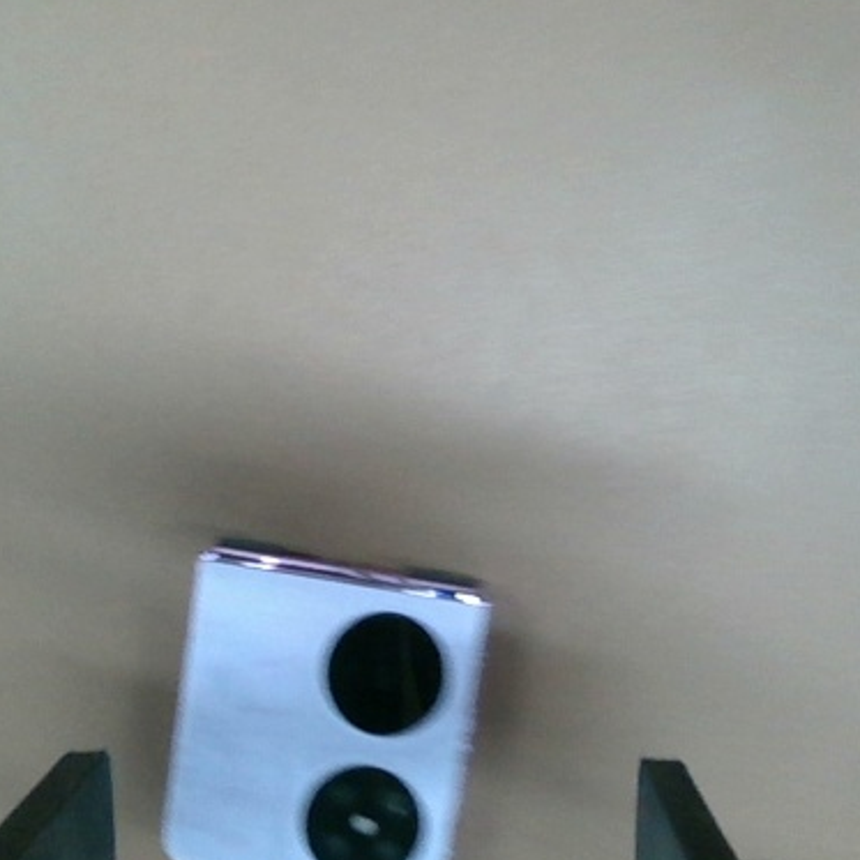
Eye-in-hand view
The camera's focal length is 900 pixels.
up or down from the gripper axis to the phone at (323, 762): down
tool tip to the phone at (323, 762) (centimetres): 6.8
